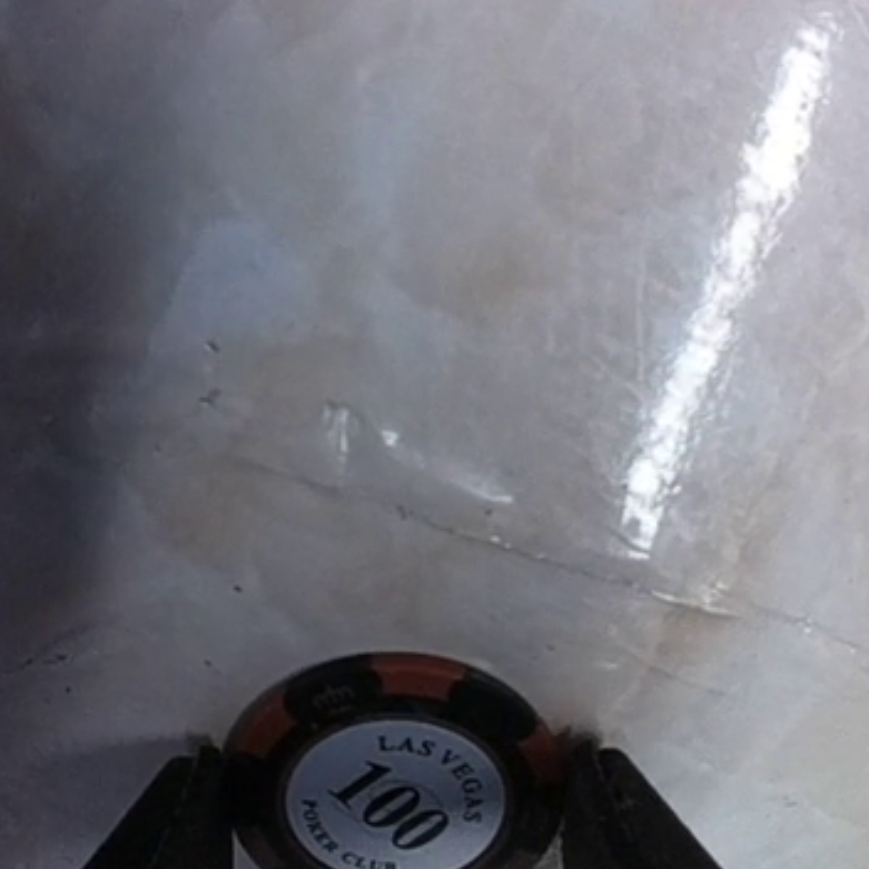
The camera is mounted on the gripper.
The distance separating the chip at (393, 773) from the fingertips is 0.4 cm.
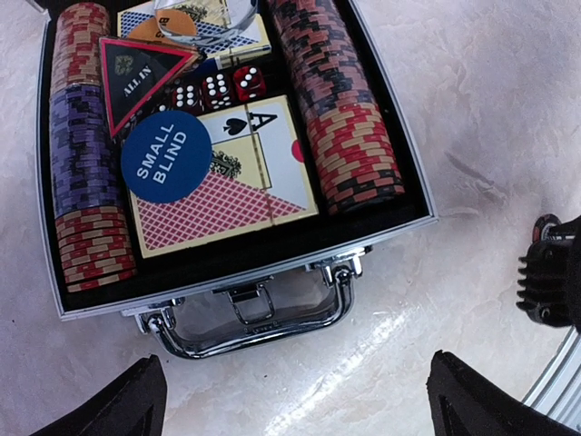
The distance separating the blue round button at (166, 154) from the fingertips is 11.6 cm.
